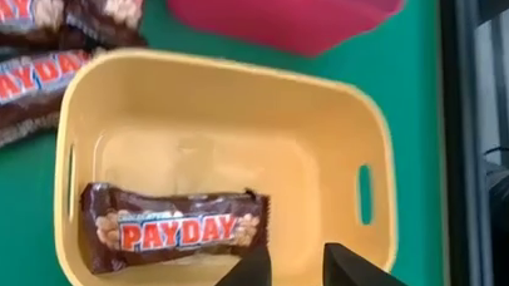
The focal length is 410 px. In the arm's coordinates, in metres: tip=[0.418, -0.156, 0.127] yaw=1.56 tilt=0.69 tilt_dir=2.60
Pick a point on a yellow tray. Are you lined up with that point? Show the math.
Yellow tray: pixel (184, 124)
Where the gripper would land if it went straight down: (191, 279)
Gap right in the picture ≈ -0.007 m
Gap up in the picture ≈ 0.084 m
Picture right, in the arm's axes = (cos(yaw), sin(yaw)) = (cos(1.56), sin(1.56)) = (0.011, 1.000)
Picture up, in the arm's axes = (-sin(yaw), cos(yaw)) = (-1.000, 0.011)
Move = gap right × picture right + gap up × picture up = -0.007 × (0.011, 1.000) + 0.084 × (-1.000, 0.011) = (-0.084, -0.006) m
Goal = tip + move = (0.418, -0.156) + (-0.084, -0.006) = (0.334, -0.162) m
Distance to move = √((-0.084)² + (-0.006)²) = 0.084 m
Lined up (within 0.02 m)? 0.084 ≥ 0.02, so no
